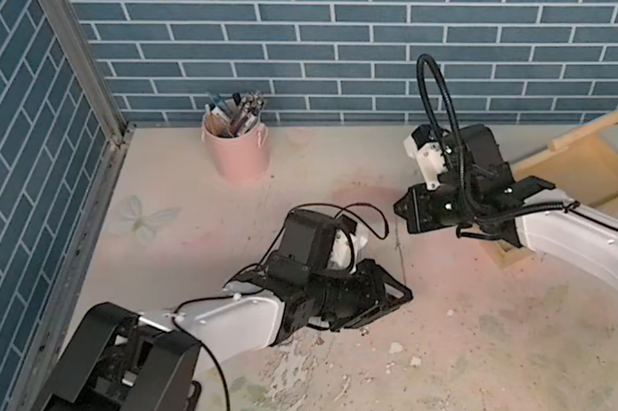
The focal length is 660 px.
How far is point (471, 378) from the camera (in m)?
0.93
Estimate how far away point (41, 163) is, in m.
1.02
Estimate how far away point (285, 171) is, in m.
1.17
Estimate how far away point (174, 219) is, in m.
1.10
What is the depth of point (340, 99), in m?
1.22
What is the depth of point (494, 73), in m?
1.18
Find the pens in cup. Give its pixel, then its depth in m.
(239, 113), 1.021 m
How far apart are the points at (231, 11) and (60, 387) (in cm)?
73.3
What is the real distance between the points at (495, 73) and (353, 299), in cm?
54.7
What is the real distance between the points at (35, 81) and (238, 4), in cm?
33.2
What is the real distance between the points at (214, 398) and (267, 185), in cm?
38.2
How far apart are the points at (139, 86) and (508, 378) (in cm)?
82.7
